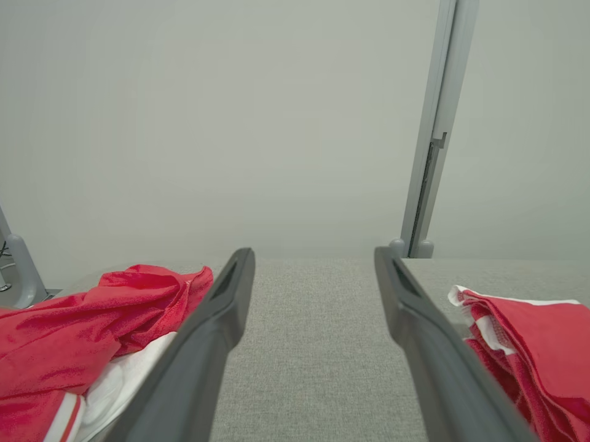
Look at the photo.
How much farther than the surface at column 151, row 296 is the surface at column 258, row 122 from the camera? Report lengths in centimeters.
About 36.8 cm
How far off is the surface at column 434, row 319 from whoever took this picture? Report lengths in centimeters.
About 7.0 cm
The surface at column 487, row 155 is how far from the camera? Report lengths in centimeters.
About 64.5 cm
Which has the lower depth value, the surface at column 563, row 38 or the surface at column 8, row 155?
The surface at column 563, row 38
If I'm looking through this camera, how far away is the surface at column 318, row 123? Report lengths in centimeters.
About 64.3 cm
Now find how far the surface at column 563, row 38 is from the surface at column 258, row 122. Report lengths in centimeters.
About 63.3 cm
